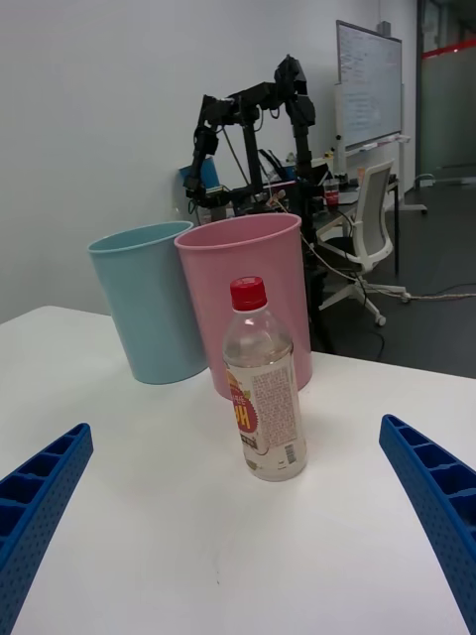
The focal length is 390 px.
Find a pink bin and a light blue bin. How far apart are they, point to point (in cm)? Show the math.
Pink bin: at (213, 298), depth: about 46.4 cm
Light blue bin: at (146, 303), depth: about 55.0 cm
Offset across the image: about 10.0 cm
Depth offset = 55.0 - 46.4 = 8.6 cm
Distance = sqrt(offset across the image^2 + depth offset^2) = sqrt(10.0^2 + 8.6^2) = 13.2 cm
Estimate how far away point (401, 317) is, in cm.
239.2
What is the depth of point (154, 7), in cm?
188.6
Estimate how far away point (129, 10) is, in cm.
177.8
